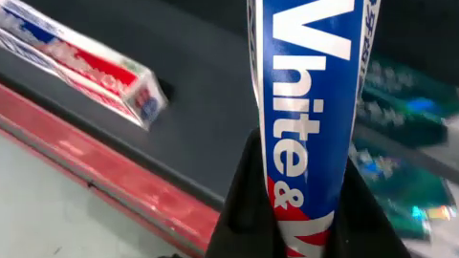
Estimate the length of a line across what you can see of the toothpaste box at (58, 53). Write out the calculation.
True size ≈ 4.1 cm
Edge pixels: (49, 71), (72, 31)
Apparent size = √((72 − 49)² + (71 − 31)²) = 46 px
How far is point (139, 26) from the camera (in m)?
0.327
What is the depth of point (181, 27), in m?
0.328
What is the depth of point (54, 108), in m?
0.284
